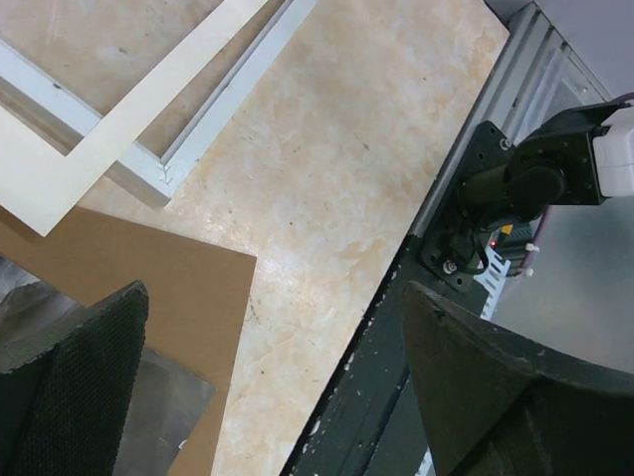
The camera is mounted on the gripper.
The z-distance from the camera to the cardboard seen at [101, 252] is 31.3cm.
To grasp the cardboard, the jaws have to slide left.
